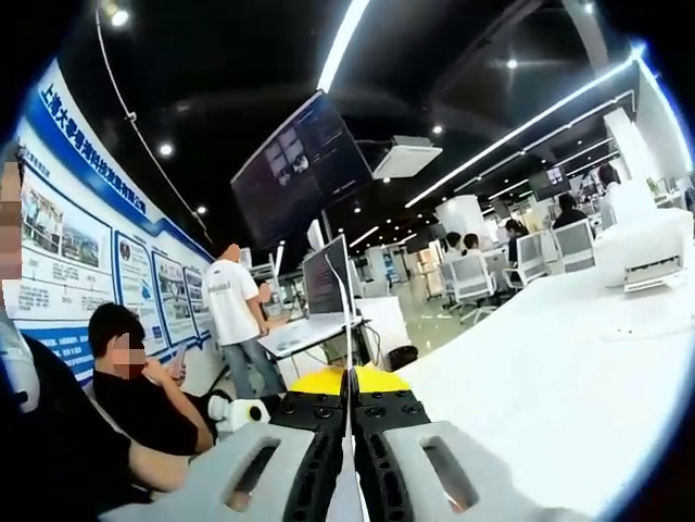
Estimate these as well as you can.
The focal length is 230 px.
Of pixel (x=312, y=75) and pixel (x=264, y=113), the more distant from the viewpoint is pixel (x=264, y=113).
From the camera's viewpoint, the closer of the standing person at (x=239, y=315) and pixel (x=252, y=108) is the standing person at (x=239, y=315).
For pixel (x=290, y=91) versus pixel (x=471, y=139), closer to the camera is pixel (x=290, y=91).
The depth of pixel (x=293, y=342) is 0.6 meters.
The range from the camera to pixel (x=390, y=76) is 1.9 meters.
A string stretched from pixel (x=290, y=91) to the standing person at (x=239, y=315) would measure 2.2 meters.
